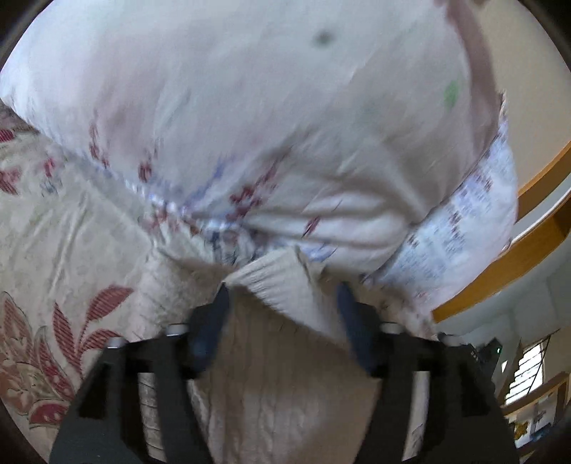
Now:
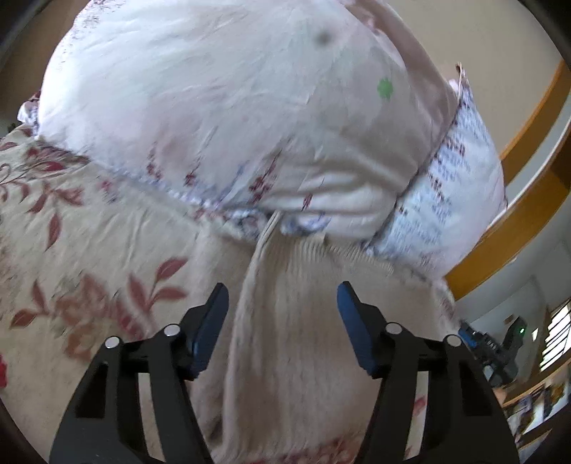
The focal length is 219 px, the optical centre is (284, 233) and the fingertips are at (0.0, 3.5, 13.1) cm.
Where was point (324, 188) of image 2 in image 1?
[338, 213]
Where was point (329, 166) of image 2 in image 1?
[354, 184]
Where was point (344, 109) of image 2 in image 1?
[401, 104]
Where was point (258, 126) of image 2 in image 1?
[261, 102]
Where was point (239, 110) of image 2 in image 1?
[233, 69]
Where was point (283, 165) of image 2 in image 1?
[289, 172]
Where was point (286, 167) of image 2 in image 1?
[293, 176]
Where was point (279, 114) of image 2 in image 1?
[300, 87]
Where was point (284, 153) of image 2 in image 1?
[294, 154]
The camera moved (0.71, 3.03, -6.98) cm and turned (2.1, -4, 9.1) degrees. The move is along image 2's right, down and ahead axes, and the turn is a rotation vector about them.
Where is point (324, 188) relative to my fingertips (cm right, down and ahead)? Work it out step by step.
In image 1: (338, 213)
Lens distortion: small
Without the rotation = (338, 213) rotated by (-2.1, 4, -9.1) degrees = (351, 211)
Shift in x = 351 − 324 = 27 px
Pixels from centre = 351 − 284 = 67 px
Depth = (focal length × move right − pixels from centre × move ahead) ÷ shift = (219 × 0.71 − 67 × (-6.98)) ÷ 27 = (155.49 − (-467.66)) ÷ 27 = 623.15 ÷ 27 = 23.1 cm
Right of the camera ≈ 4.4 cm
Down from the camera ≈ -4.8 cm
Offset = (right, down, depth) − fingertips = (4.4, -4.8, 23.1) − (0.0, 3.5, 13.1) = (4.4, -8.3, 10.0) cm
If I closed now, would that point be between the fingertips? no
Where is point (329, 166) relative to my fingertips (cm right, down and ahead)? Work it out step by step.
In image 1: (354, 184)
Lens distortion: small
Without the rotation = (354, 184) rotated by (-2.1, 4, -9.1) degrees = (362, 179)
Shift in x = 362 − 329 = 33 px
Pixels from centre = 362 − 284 = 78 px
Depth = (focal length × move right − pixels from centre × move ahead) ÷ shift = (219 × 0.71 − 78 × (-6.98)) ÷ 33 = (155.49 − (-544.44)) ÷ 33 = 699.93 ÷ 33 = 21.2 cm
Right of the camera ≈ 4.6 cm
Down from the camera ≈ -6.7 cm
Offset = (right, down, depth) − fingertips = (4.6, -6.7, 21.2) − (0.0, 3.5, 13.1) = (4.6, -10.2, 8.1) cm
If I closed now, would that point be between the fingertips? no
